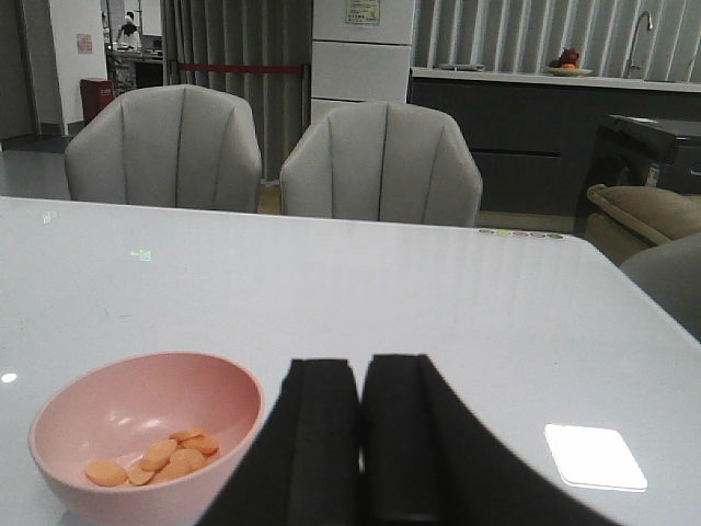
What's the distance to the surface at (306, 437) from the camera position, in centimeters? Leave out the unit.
9.3
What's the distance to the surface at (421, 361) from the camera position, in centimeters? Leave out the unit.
12.4
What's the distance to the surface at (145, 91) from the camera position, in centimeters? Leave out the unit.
138.6
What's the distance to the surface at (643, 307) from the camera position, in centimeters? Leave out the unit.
65.3
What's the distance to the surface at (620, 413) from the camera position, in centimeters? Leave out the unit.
45.4
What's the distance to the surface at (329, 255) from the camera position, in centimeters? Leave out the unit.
76.2
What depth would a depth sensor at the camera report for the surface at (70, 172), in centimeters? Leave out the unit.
130.1
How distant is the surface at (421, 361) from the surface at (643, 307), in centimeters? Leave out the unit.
63.0
